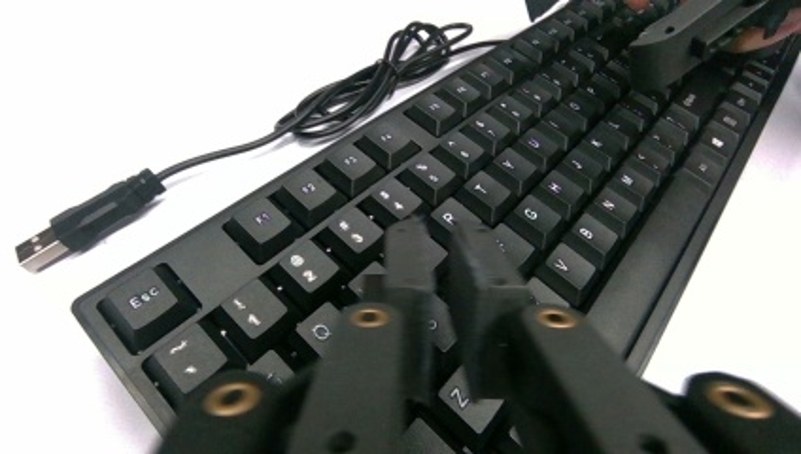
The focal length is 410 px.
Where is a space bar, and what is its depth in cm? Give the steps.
Pixel: (618, 313)
Edges: (630, 250), (671, 273)
Span in pixels = √((671 − 630)² + (273 − 250)²) = 47 px
Real span ≈ 1.6 cm
Depth = focal length × real span ÷ span in pixels = 410 × 1.6 ÷ 47 = 14.0 cm
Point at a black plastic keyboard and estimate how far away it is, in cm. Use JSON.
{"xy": [590, 165], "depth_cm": 16.6}
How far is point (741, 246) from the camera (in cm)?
17.4
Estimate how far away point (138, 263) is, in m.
0.12
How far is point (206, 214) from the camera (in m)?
0.15
